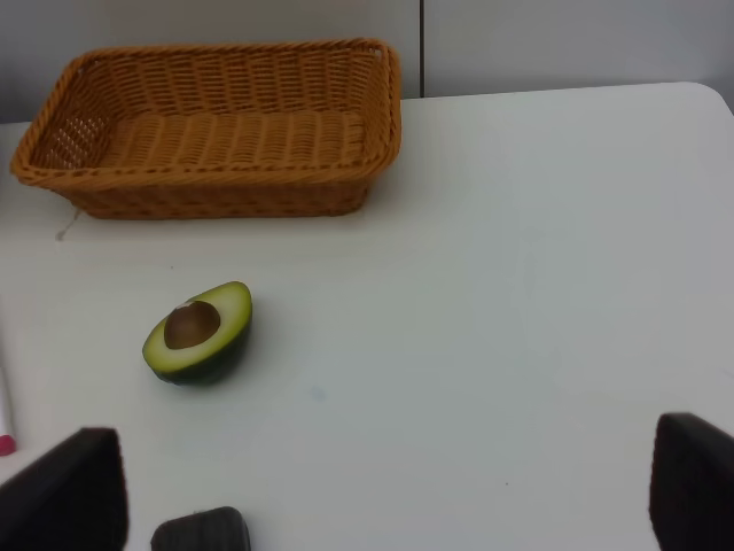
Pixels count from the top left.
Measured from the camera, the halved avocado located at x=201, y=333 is 43.8 centimeters away.
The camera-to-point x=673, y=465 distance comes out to 11.1 centimeters.
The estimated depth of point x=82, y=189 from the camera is 50.3 centimeters.
